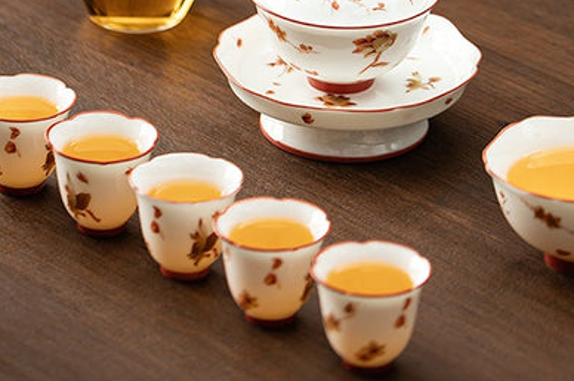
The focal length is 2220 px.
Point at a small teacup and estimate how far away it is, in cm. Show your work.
Position in the image: (184, 210)
Endpoints: (176, 278), (188, 152)
Span in pixels = √((188 − 176)² + (278 − 152)²) = 127 px
Actual span ≈ 5.8 cm
Distance = focal length × actual span ÷ span in pixels = 2220 × 5.8 ÷ 127 = 101.4 cm
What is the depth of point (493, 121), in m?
1.172
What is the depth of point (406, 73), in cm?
115.5
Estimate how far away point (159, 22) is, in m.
1.259
